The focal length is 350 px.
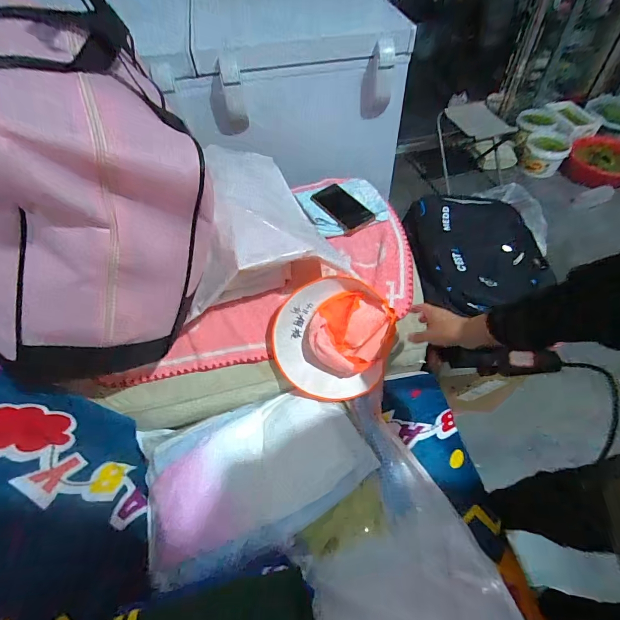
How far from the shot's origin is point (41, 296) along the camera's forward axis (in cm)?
41.9

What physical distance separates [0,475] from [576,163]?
97.16 inches

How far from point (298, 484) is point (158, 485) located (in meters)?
0.259

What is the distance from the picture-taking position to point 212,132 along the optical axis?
0.935 m

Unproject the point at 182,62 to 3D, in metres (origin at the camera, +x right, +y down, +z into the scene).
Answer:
(-0.272, -0.530, 0.788)

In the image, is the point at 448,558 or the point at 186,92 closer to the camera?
the point at 448,558

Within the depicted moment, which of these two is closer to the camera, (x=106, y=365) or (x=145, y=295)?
(x=145, y=295)

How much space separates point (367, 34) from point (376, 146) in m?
0.385

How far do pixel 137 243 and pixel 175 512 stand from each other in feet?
1.520

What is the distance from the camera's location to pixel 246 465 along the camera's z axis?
617mm

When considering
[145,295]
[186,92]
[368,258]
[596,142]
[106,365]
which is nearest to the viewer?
[145,295]

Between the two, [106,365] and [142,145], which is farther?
[106,365]

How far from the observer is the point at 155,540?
1.930 feet

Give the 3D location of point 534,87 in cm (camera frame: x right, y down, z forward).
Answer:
(140.0, -137.6, 217.3)

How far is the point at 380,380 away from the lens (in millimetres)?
704

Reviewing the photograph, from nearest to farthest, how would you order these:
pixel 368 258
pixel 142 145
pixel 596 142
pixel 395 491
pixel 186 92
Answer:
1. pixel 142 145
2. pixel 395 491
3. pixel 368 258
4. pixel 186 92
5. pixel 596 142

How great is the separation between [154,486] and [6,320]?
0.383m

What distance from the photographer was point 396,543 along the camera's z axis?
565 mm

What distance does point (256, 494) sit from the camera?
0.589 metres

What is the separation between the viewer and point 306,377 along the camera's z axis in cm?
69.3

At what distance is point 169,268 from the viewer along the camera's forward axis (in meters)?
0.457

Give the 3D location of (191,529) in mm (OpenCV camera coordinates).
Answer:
(-195, 364, 567)

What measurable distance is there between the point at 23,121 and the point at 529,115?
8.207ft
